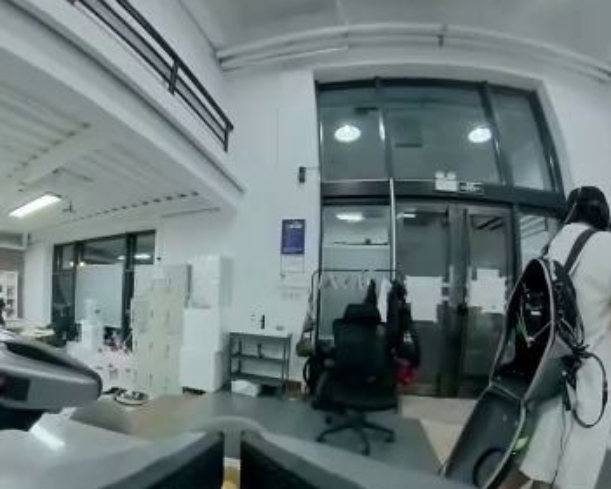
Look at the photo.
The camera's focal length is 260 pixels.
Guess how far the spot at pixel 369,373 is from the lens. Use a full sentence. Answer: In camera coordinates, the spot at pixel 369,373 has a depth of 2.21m.
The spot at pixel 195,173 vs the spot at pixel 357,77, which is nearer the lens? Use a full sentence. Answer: In the comparison between the spot at pixel 195,173 and the spot at pixel 357,77, the closer to the camera is the spot at pixel 195,173.
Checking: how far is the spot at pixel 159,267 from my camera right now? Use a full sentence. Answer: The image puts the spot at pixel 159,267 at a depth of 3.24m.
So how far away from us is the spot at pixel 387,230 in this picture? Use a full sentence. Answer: In camera coordinates, the spot at pixel 387,230 has a depth of 3.62m.
